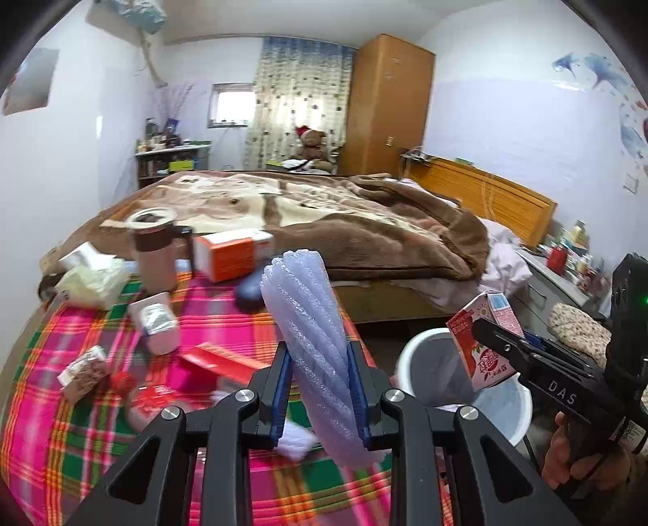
How much more distant than the carton at (482, 344) is the bin at (421, 356)? I need it in centimetres. Leave out the unit.
Answer: 22.0
camera distance: the red box at (219, 360) less than the orange box at (229, 255)?
Answer: yes
Which has more distance from the camera: the point at (335, 494) or the white pack at (156, 324)?
Answer: white pack at (156, 324)
How far away from the viewer does the brown mug at (152, 255) sit? I need it in centimetres. Leave out the unit.
Answer: 32.5
Let me know whether the point at (305, 419) is farther from the camera than 9.8 centimetres.
Answer: yes
how far behind the point at (314, 386), depth-wise, is the point at (158, 174)? I need it in centimetres. Leave out the unit.
Answer: 176.5
